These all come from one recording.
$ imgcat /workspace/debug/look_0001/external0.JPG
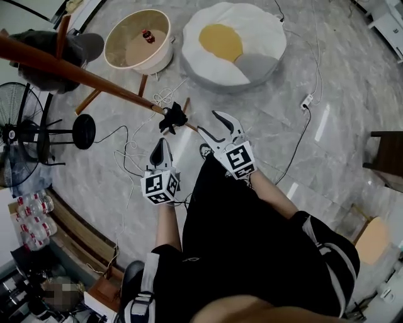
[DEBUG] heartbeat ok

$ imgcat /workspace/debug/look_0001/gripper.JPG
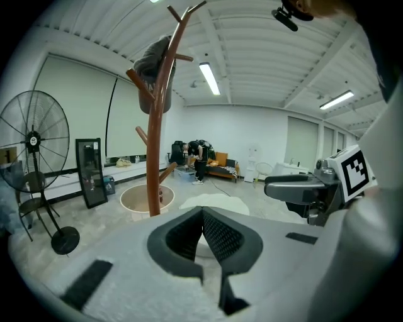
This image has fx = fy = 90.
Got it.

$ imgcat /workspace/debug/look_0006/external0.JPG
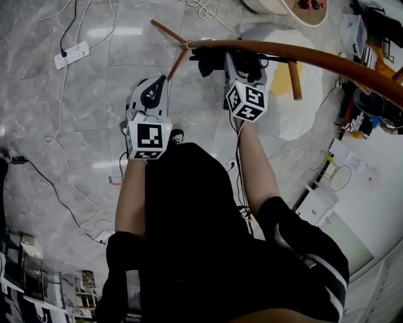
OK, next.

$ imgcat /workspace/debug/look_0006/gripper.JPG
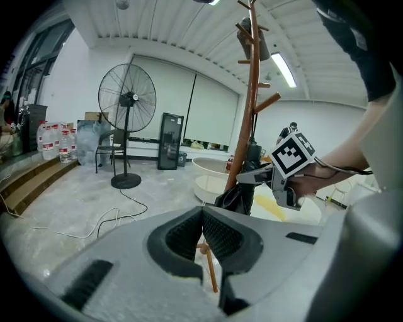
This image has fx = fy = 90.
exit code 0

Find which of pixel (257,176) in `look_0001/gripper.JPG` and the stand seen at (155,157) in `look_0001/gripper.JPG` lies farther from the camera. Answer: pixel (257,176) in `look_0001/gripper.JPG`
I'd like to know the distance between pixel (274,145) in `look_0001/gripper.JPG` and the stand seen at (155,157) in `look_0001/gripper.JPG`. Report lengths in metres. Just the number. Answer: 3.80
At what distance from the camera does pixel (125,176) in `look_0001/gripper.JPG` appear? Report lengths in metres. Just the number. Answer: 2.00
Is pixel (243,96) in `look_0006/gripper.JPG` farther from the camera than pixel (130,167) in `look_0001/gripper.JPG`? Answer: Yes.
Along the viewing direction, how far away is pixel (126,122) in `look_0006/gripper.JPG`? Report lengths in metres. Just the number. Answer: 0.93
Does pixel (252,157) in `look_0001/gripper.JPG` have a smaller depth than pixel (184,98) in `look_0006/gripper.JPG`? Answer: No.
